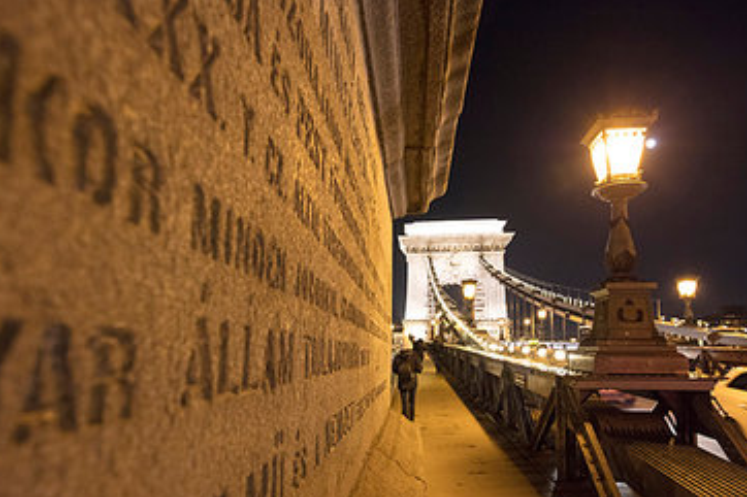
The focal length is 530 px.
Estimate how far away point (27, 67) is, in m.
1.11
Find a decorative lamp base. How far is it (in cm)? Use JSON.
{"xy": [626, 335], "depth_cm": 448.3}
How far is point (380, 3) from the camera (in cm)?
311.4
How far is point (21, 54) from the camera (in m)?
1.10
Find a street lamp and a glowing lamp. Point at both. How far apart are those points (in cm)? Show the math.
Street lamp: pixel (620, 285), depth ≈ 458.7 cm
Glowing lamp: pixel (620, 182), depth ≈ 464.5 cm
Offset across the image ≈ 90.6 cm
Depth offset = 464.5 − 458.7 = 5.8 cm
Distance = √(offset across the image² + depth offset²) = √(90.6² + 5.8²) = 90.8 cm
